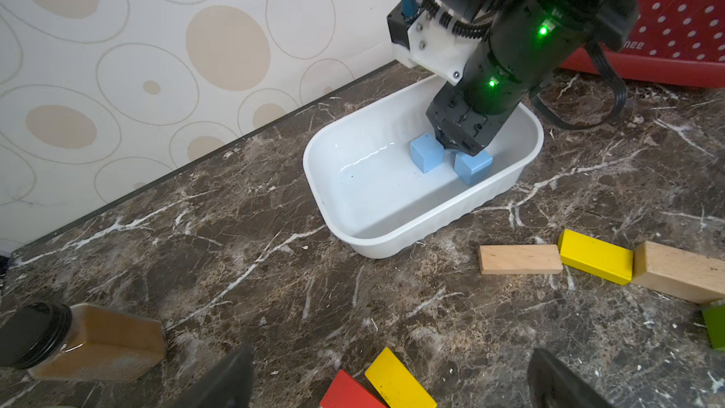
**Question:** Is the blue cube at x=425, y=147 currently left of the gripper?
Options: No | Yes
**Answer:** No

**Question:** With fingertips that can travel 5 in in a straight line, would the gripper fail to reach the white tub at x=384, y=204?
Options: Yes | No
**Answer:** Yes

